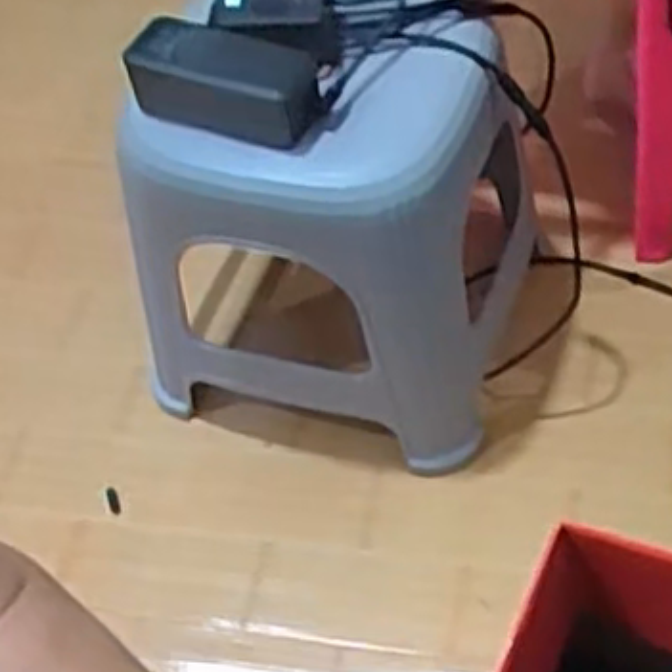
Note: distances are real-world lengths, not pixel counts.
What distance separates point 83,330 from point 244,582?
0.375 metres

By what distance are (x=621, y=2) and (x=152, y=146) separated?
511 millimetres

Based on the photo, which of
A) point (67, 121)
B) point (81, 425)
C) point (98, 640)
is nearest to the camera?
point (98, 640)

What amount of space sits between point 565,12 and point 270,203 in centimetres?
47.0

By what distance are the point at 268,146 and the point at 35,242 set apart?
1.813ft

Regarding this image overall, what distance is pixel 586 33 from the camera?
1.209m

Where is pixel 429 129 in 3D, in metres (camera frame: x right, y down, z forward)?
(0.068, -0.148, 0.875)

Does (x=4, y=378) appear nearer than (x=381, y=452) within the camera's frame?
No

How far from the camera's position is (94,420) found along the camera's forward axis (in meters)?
1.171

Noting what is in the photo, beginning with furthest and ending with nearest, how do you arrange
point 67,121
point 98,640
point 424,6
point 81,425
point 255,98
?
point 67,121 → point 81,425 → point 424,6 → point 255,98 → point 98,640

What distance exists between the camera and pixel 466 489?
1043 millimetres

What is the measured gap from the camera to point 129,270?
129.4cm

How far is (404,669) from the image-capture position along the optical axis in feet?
3.113

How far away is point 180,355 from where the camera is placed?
1.034 meters

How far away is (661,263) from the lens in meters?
1.151

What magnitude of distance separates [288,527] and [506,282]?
1.086 feet

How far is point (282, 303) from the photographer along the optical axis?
1205 millimetres

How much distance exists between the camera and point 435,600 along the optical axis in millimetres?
975

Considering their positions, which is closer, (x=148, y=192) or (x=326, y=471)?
(x=148, y=192)

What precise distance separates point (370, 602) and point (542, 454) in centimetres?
20.4

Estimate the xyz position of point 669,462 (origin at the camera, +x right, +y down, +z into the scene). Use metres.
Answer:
(0.278, 0.105, 0.988)

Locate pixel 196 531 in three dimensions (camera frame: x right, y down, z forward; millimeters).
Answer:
(-118, 166, 1039)
